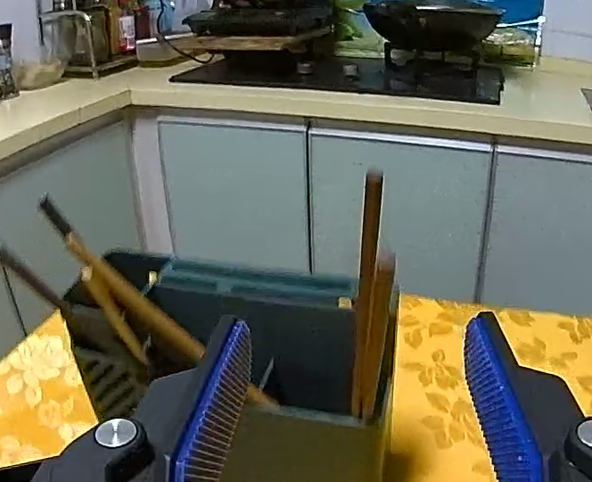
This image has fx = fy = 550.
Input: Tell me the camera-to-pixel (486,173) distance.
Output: approx. 973 mm
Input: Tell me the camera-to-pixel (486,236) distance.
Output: approx. 1029 mm
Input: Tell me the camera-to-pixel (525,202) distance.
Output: approx. 967 mm
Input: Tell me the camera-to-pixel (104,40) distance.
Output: approx. 1343 mm
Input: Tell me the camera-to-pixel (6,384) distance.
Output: approx. 483 mm
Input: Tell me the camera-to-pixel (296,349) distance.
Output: approx. 340 mm
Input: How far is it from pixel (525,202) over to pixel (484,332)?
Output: approx. 948 mm
